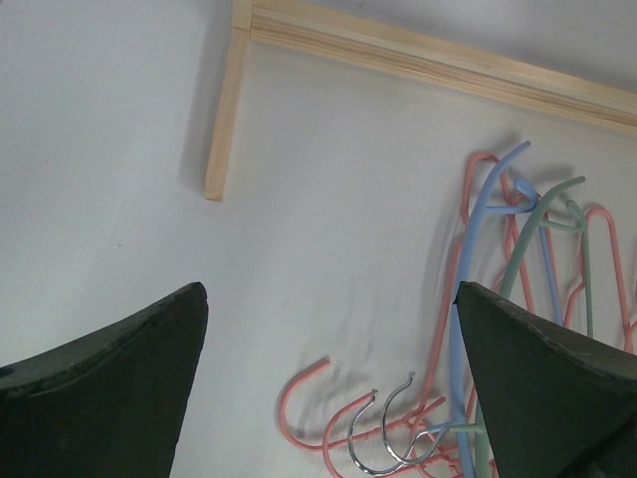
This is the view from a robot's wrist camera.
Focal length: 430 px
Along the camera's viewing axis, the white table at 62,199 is 29.5 centimeters out.
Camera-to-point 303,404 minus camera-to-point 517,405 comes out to 20.4 centimeters.
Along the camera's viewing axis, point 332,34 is 33.0 centimeters out.
